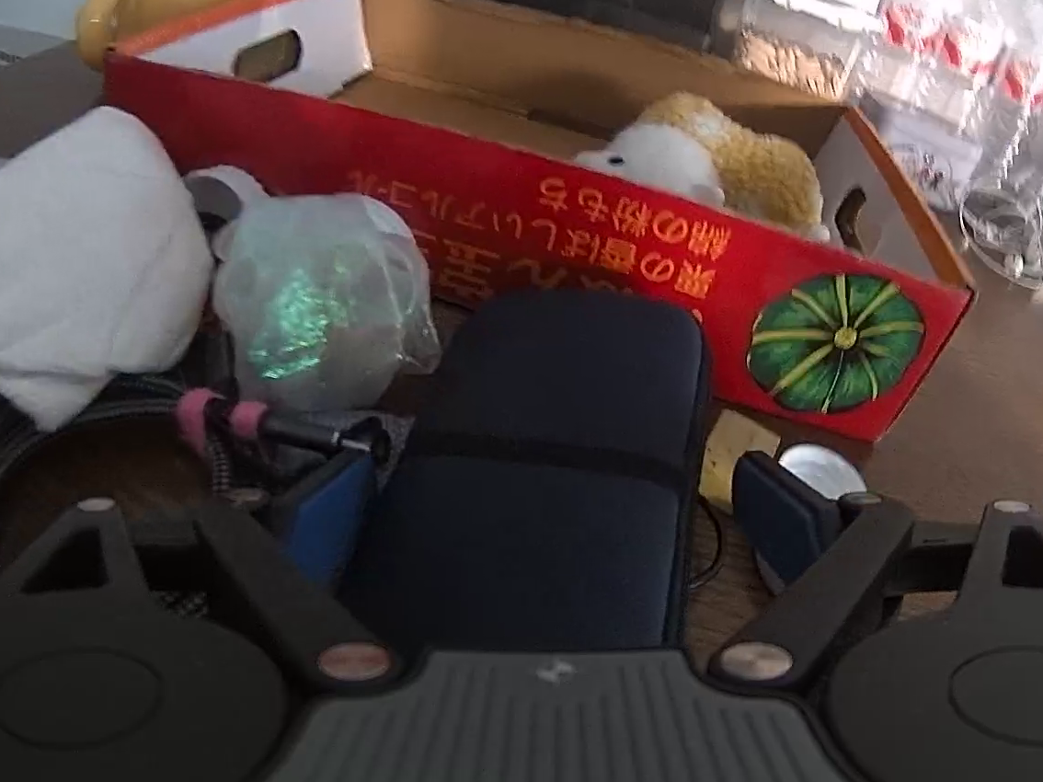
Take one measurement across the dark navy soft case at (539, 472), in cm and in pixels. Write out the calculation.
Physical size ≈ 6.7 cm
Opposite edges: (399, 457), (693, 490)
Apparent size = √((693 − 399)² + (490 − 457)²) = 296 px
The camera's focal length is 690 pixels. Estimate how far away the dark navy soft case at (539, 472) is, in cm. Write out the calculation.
Depth = focal length × physical size ÷ apparent size = 690 × 6.7 ÷ 296 = 15.6 cm
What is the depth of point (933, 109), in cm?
53.9
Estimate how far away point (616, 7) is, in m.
0.521
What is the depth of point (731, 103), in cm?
39.8
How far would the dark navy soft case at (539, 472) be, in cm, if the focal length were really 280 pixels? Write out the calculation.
Depth = focal length × physical size ÷ apparent size = 280 × 6.7 ÷ 296 = 6.3 cm
